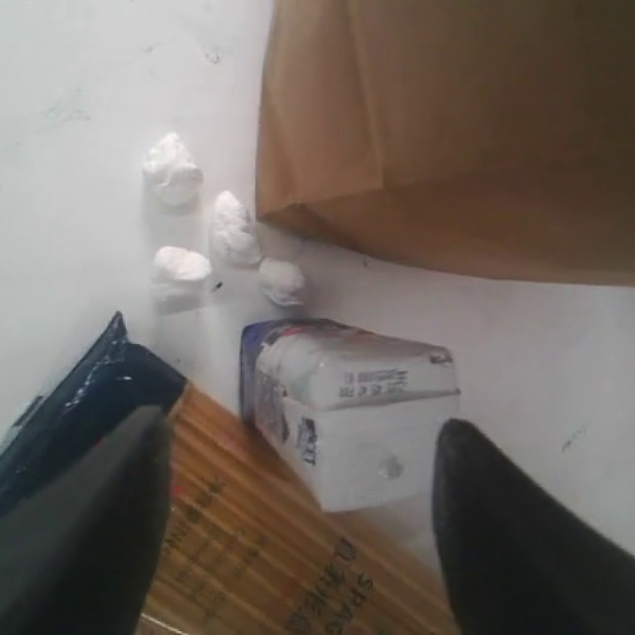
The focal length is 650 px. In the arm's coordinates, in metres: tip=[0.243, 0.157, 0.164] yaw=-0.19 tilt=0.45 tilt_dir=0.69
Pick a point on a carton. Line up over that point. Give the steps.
Carton: pixel (348, 409)
Going straight down, the gripper lands at: (190, 357)
Gap right in the image ≈ 0.025 m
Gap up in the image ≈ 0.000 m
Image right, in the arm's axes = (cos(yaw), sin(yaw)) = (cos(-0.19), sin(-0.19)) = (0.982, -0.189)
Image up, in the arm's axes = (-sin(yaw), cos(yaw)) = (0.189, 0.982)
Move = gap right × image right + gap up × image up = 0.025 × (0.982, -0.189) + 0.000 × (0.189, 0.982) = (0.025, -0.005) m
Target = tip + move = (0.243, 0.157) + (0.025, -0.005) = (0.268, 0.152) m
Distance to move = √(0.025² + (-0.005)²) = 0.025 m
Lined up before the move (within 0.02 m)? 0.025 ≥ 0.02, so no
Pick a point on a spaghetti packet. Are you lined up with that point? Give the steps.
Spaghetti packet: pixel (270, 557)
Going straight down, the gripper lands at: (190, 357)
Gap right in the image ≈ 0.028 m
Gap up in the image ≈ -0.074 m
Image right, in the arm's axes = (cos(yaw), sin(yaw)) = (cos(-0.19), sin(-0.19)) = (0.982, -0.189)
Image up, in the arm's axes = (-sin(yaw), cos(yaw)) = (0.189, 0.982)
Move = gap right × image right + gap up × image up = 0.028 × (0.982, -0.189) + (-0.074) × (0.189, 0.982) = (0.014, -0.078) m
Target = tip + move = (0.243, 0.157) + (0.014, -0.078) = (0.257, 0.079) m
Distance to move = √(0.014² + (-0.078)²) = 0.079 m
Lined up (within 0.02 m)? 0.079 ≥ 0.02, so no
